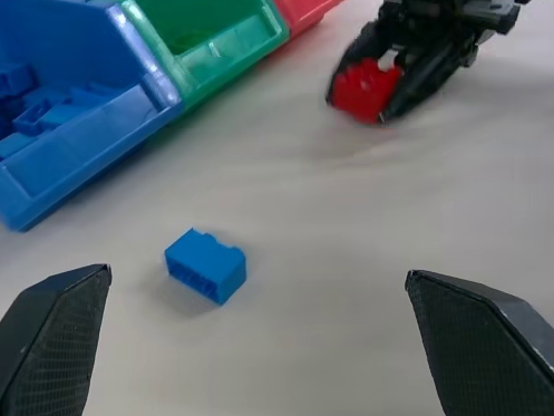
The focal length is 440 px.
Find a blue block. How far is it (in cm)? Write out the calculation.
Location: (206, 265)
Edges: (173, 243), (242, 284)
Size in pixels = sqrt((242 - 173)^2 + (284 - 243)^2) = 80 px
Real size ≈ 3.6 cm
Distance = focal length * real size / size in pixels = 440 * 3.6 / 80 = 19.8 cm
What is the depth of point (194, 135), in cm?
29.5
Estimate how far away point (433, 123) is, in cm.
27.4
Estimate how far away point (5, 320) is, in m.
0.069
